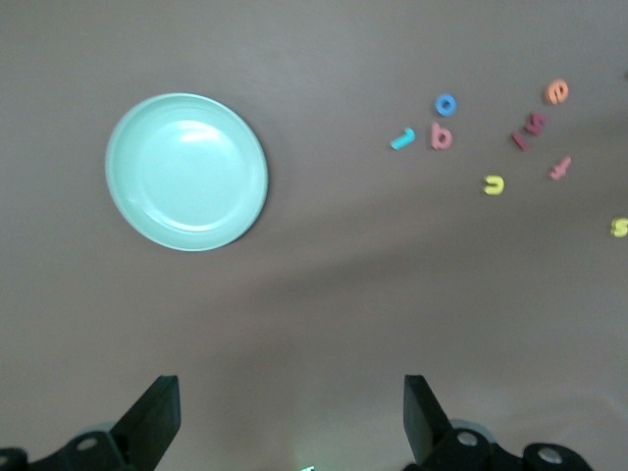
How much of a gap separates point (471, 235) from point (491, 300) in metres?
0.111

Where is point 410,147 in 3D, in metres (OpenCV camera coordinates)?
(0.125, -0.123, 0.507)

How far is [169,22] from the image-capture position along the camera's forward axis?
455 mm

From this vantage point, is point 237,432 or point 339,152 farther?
point 237,432

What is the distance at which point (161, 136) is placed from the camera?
48.4 cm

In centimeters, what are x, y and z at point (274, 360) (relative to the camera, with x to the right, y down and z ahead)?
(-6.5, 18.4, 58.0)

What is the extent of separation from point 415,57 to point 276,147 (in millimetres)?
210

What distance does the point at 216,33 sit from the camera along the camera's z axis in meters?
0.460

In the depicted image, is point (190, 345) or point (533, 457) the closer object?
point (533, 457)

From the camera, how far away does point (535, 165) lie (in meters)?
0.521

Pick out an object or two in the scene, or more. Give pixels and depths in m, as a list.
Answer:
- green plate [187, 173]: 0.497 m

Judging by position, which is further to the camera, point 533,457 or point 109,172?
point 109,172

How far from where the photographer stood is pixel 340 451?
63.1 cm

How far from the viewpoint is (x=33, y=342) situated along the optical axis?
55.5 centimetres

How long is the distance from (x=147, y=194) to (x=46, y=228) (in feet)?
0.495

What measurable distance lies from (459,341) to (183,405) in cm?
44.4

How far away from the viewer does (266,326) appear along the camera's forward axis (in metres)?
0.564

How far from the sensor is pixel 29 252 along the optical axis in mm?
519
